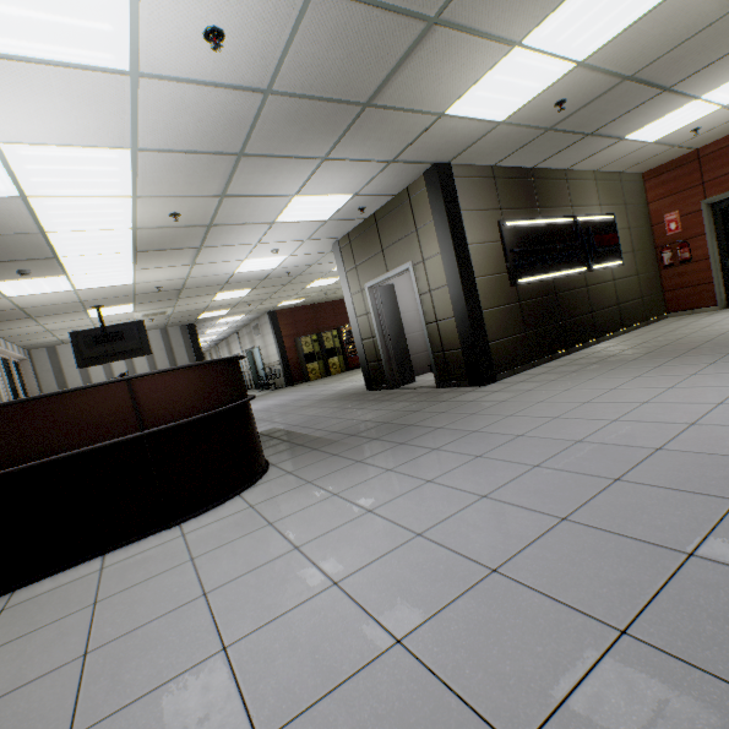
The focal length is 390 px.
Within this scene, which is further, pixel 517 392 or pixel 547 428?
pixel 517 392

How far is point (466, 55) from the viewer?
3.52 m

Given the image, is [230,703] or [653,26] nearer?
[230,703]

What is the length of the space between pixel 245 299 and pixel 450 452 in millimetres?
10889

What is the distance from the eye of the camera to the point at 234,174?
183 inches

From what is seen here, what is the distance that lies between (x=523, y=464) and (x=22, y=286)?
8.17 m

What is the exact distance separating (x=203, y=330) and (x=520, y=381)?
51.0 ft

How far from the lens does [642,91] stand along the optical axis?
495 centimetres

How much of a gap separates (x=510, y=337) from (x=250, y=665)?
18.9 ft

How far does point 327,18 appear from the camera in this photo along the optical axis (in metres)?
2.81

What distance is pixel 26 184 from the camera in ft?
12.8

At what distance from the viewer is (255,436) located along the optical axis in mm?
3926

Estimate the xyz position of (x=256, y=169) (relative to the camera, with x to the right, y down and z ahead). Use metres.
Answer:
(-1.25, -2.26, 4.65)

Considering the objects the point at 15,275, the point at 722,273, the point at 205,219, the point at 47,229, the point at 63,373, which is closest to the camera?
the point at 47,229

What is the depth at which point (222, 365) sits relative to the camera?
358 centimetres

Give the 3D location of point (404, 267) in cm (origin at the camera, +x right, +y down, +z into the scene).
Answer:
(69, -163, 667)

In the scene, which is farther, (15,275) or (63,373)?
(63,373)

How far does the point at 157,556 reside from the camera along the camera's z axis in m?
2.54

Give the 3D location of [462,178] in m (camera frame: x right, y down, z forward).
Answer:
(1.47, -2.78, 5.93)

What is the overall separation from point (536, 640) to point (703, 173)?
10.3 m

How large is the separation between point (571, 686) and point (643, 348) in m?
6.08

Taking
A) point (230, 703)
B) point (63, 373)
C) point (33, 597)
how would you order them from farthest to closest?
1. point (63, 373)
2. point (33, 597)
3. point (230, 703)

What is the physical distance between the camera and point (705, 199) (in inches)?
314
